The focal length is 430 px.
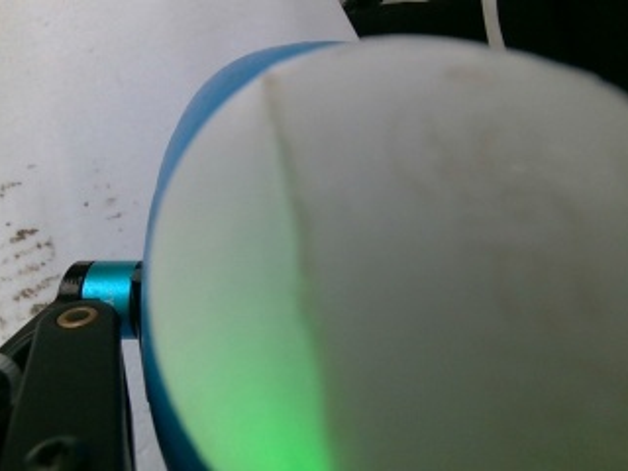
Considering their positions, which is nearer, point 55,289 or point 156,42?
point 55,289

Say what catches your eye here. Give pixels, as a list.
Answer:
- bottle [444, 273]

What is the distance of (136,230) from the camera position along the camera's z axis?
0.790 ft

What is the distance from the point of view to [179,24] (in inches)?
11.04

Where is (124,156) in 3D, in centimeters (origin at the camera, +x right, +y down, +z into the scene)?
(-11.7, -4.9, 25.2)

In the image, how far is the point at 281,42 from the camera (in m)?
0.282

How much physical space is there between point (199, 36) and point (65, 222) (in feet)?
0.491

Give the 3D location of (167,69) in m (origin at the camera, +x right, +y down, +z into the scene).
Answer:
(-0.096, -0.109, 0.270)

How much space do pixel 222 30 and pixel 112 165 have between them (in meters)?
0.118

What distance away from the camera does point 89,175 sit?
24.7cm

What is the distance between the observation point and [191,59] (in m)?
0.274

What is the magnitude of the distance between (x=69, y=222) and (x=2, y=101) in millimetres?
99

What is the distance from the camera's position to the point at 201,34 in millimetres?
279

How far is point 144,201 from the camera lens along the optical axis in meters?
0.246

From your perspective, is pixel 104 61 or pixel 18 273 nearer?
pixel 18 273

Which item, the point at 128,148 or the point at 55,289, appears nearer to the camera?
the point at 55,289

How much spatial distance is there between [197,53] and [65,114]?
0.306 feet

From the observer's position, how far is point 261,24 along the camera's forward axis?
0.935 feet
